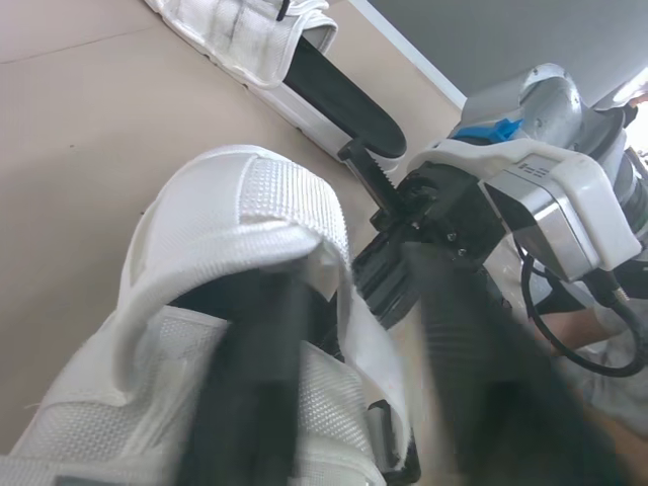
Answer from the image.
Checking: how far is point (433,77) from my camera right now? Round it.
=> Around 69 cm.
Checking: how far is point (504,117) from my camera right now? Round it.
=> Around 20 cm.
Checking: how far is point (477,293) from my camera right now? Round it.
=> Around 8 cm.
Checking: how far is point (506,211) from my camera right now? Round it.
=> Around 16 cm.
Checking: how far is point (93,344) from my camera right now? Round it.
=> Around 10 cm.
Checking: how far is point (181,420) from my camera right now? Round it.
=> Around 9 cm.
